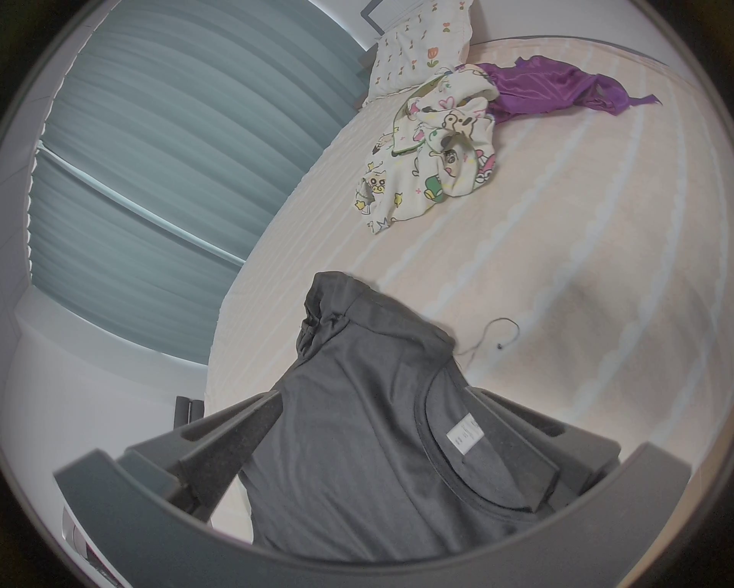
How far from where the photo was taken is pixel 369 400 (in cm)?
19.5

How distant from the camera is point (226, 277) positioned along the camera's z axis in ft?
4.83

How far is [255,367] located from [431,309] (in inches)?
17.97

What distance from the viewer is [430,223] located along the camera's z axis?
24.7 cm

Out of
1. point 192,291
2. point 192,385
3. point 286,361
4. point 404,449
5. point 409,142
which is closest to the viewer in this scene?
point 404,449

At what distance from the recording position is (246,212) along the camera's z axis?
48.95 inches

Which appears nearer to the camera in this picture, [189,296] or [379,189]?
[379,189]

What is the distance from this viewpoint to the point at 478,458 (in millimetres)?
117

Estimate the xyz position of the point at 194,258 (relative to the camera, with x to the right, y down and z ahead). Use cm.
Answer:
(-136.7, -28.6, 124.8)

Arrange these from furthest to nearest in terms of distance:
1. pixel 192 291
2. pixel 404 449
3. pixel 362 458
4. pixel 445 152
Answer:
pixel 192 291 > pixel 445 152 > pixel 362 458 > pixel 404 449

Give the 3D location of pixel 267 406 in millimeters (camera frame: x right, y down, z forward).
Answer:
(-45, 51, 78)

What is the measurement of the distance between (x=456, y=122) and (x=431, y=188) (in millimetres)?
85

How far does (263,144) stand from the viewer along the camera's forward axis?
1010 mm

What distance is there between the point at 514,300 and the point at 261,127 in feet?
5.07

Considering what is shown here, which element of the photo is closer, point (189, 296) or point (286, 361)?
point (286, 361)

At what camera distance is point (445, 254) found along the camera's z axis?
21.5cm

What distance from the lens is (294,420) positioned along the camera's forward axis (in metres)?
0.27

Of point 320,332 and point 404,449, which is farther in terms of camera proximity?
point 320,332

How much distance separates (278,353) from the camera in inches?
15.30

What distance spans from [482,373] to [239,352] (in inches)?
27.13

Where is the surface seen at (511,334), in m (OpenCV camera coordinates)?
(0.122, 0.034, 0.143)

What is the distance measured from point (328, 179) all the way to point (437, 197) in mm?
522

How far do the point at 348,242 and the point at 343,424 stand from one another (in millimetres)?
295
